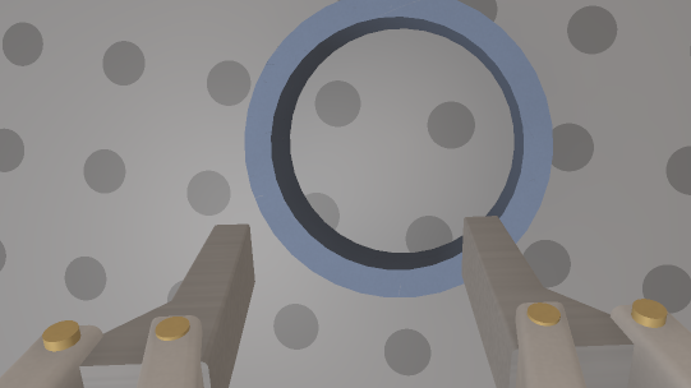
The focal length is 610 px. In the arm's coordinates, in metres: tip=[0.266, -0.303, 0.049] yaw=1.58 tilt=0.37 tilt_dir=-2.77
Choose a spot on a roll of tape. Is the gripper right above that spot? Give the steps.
Roll of tape: pixel (281, 106)
Spot straight below the gripper: (393, 196)
Error right in the picture ≈ -0.033 m
Error up in the picture ≈ 0.031 m
Picture right, in the arm's axes = (cos(yaw), sin(yaw)) = (cos(1.58), sin(1.58)) = (-0.009, 1.000)
Picture up, in the arm's axes = (-sin(yaw), cos(yaw)) = (-1.000, -0.009)
Move = error right × picture right + error up × picture up = -0.033 × (-0.009, 1.000) + 0.031 × (-1.000, -0.009) = (-0.031, -0.033) m
Target = tip + move = (0.266, -0.303) + (-0.031, -0.033) = (0.235, -0.336) m
Length of the move = √((-0.031)² + (-0.033)²) = 0.045 m
Lined up (within 0.02 m)? 0.045 ≥ 0.02, so no
